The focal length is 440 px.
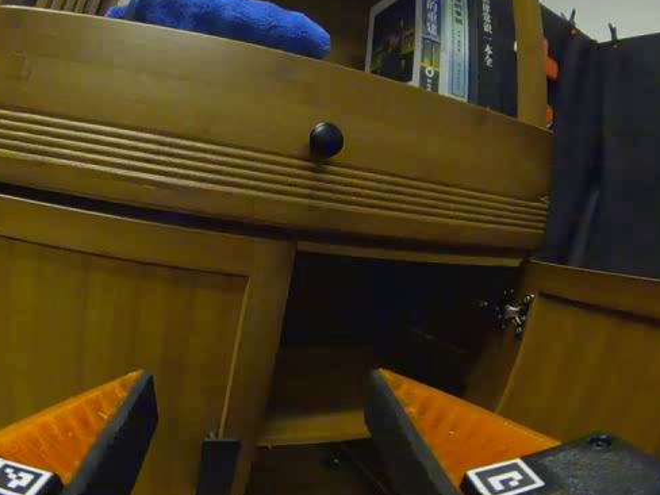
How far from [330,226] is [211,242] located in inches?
3.53

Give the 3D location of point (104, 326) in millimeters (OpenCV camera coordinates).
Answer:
(-164, 74, 289)

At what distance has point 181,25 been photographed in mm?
285

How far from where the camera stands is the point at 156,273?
11.53 inches

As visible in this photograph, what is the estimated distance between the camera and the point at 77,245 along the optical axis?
26.4cm

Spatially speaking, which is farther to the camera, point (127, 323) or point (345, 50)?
point (345, 50)

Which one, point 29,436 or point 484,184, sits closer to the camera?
point 29,436

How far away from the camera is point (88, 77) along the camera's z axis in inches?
9.42

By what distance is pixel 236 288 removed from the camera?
1.045ft

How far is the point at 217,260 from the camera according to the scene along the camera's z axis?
1.003 feet

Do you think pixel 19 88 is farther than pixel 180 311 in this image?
No

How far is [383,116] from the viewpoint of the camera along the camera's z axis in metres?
0.33

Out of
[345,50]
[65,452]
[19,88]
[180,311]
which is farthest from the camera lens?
[345,50]

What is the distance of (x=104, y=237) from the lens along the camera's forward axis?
26.9 cm

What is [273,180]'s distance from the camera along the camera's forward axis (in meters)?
0.30

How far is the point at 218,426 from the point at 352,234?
22.5 centimetres

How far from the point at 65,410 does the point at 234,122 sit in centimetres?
24.1

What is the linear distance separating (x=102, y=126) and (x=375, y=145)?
0.21 meters

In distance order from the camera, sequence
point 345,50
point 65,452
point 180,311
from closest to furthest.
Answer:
point 65,452, point 180,311, point 345,50

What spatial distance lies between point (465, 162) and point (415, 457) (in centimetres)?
31.9

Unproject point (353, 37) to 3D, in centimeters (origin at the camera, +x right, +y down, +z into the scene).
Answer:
(5.1, -40.0, 65.5)

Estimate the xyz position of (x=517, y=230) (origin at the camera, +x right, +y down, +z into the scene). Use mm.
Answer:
(188, -12, 405)

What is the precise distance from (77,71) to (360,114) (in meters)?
0.22
